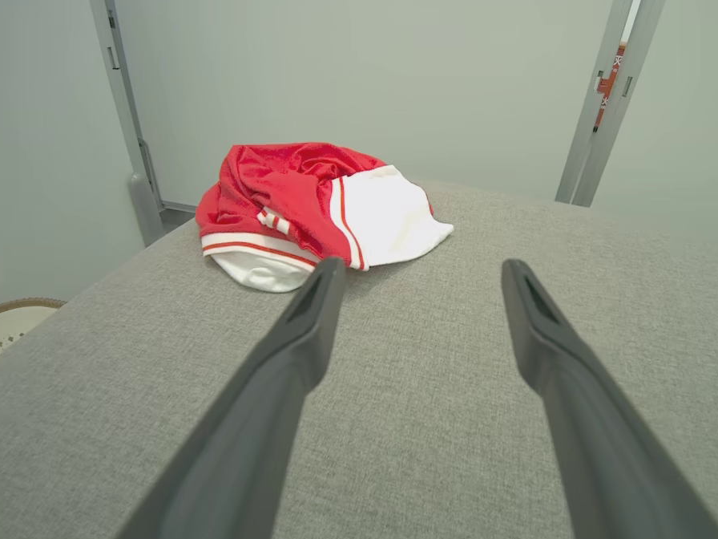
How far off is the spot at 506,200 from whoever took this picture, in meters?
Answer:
Roughly 0.460 m.
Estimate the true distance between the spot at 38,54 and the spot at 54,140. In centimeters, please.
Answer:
I'd say 12.3 cm.
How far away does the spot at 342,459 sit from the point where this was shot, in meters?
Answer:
0.212 m, roughly.
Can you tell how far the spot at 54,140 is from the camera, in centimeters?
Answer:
Close to 64.6 cm.
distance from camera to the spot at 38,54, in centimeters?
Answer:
58.8 cm or so.
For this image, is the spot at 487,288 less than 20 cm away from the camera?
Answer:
no
